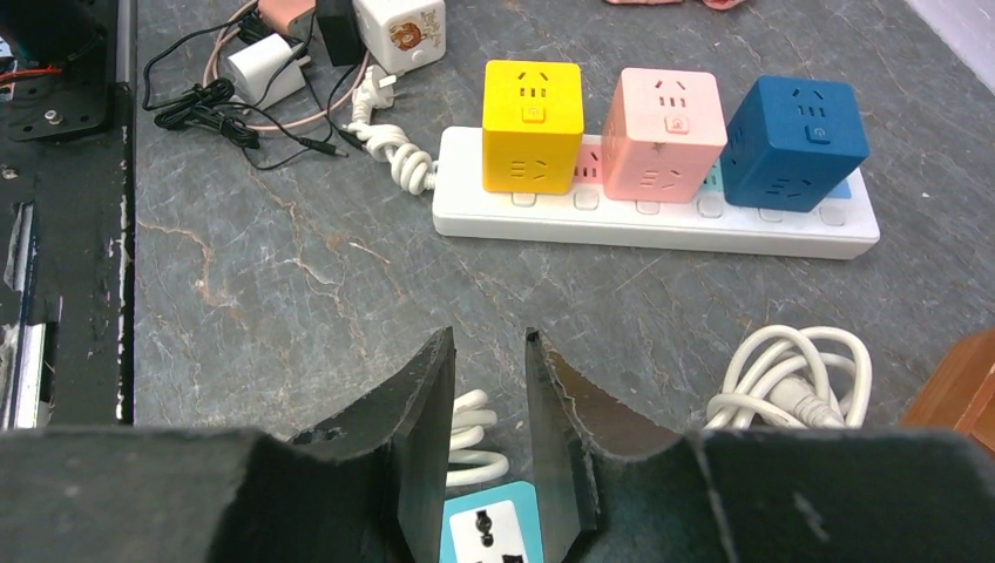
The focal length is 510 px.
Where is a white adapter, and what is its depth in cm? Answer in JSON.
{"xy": [403, 26], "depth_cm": 38.7}
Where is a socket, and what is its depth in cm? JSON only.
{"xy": [664, 123], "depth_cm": 29.4}
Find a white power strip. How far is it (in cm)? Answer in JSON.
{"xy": [706, 225], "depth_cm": 33.3}
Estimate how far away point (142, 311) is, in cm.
33.4
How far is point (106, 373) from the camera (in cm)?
31.5
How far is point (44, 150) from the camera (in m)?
0.382
